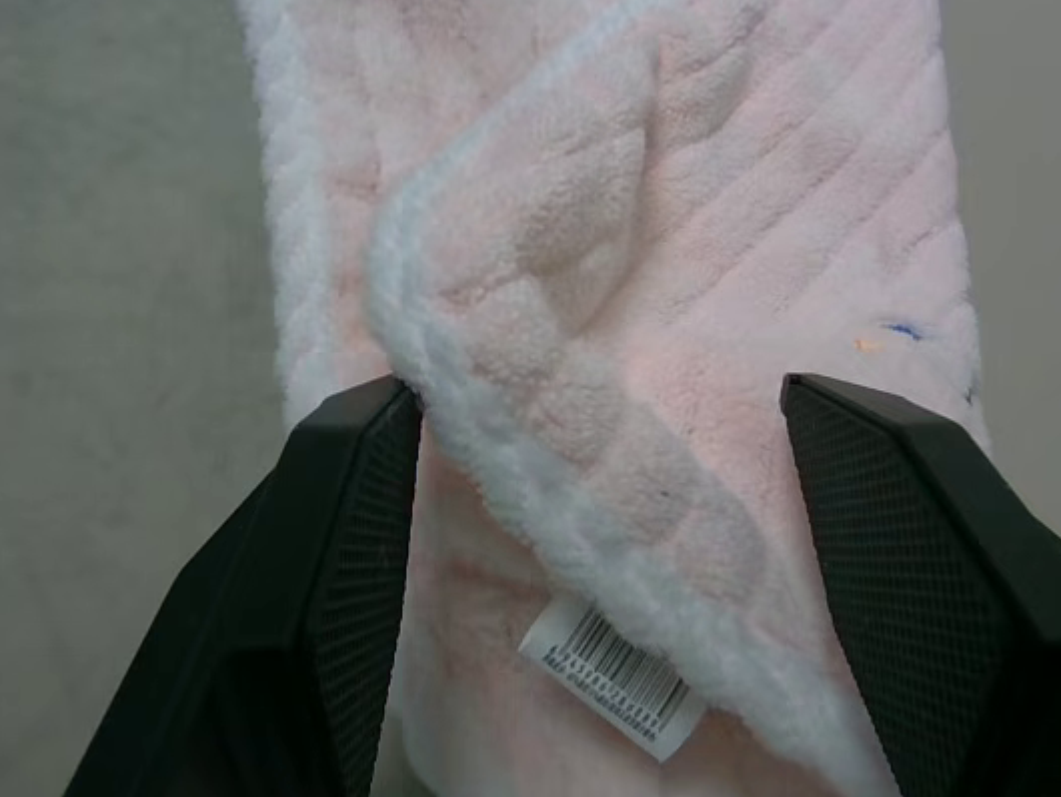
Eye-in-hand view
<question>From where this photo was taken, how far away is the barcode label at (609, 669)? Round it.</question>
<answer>9 cm</answer>
